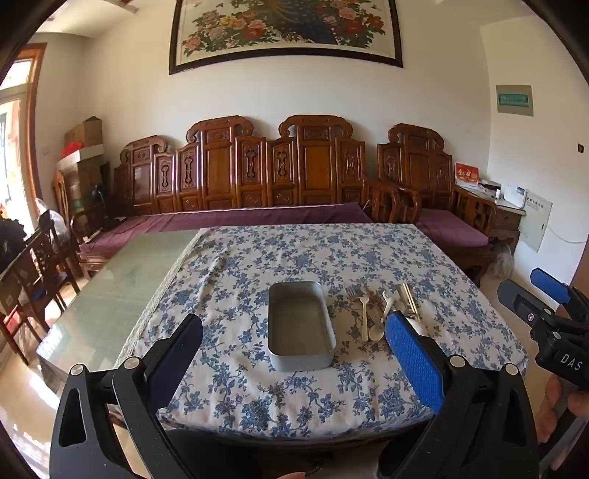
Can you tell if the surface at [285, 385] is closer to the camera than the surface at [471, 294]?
Yes.

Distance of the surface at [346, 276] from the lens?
25.3 in.

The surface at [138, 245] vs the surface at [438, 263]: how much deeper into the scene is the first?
6.3 in.

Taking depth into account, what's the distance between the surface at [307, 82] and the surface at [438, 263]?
57.9 in.

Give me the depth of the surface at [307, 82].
51.5 in.

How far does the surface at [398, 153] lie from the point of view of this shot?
58.1 in.

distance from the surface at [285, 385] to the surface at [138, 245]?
34.7 in.

